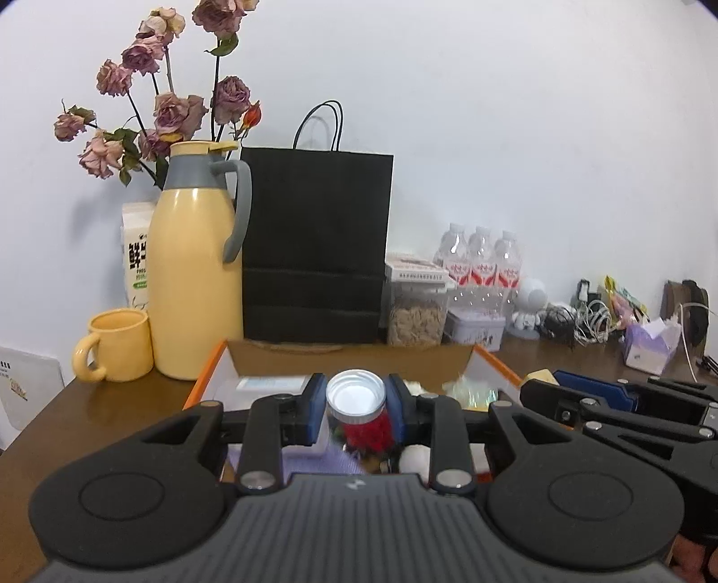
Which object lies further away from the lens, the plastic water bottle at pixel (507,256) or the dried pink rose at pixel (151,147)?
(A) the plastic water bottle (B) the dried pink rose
A

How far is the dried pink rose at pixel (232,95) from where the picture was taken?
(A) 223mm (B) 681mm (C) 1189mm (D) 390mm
D

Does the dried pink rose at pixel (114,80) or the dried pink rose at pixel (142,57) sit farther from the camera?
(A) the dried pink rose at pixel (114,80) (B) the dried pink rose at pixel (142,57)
A

